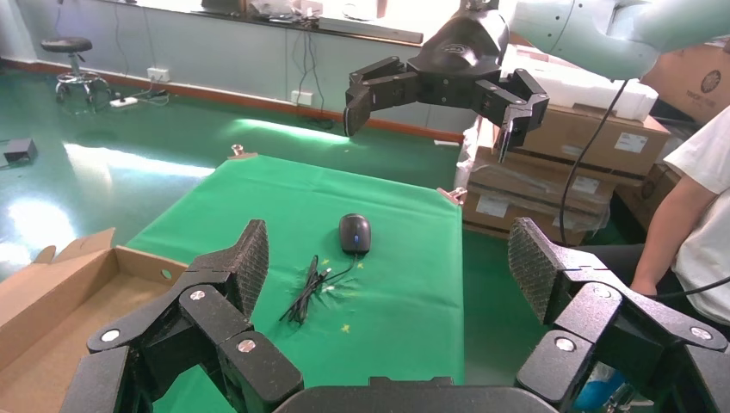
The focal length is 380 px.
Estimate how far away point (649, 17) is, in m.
0.460
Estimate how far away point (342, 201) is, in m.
0.833
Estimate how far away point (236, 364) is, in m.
0.080
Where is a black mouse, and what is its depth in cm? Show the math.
Position in the image: (354, 231)
Opposite edges: (355, 213), (355, 255)
Apparent size = 255 − 213 = 42 px
Physical size ≈ 7.8 cm
Depth = focal length × physical size / apparent size = 380 × 7.8 / 42 = 70.6 cm
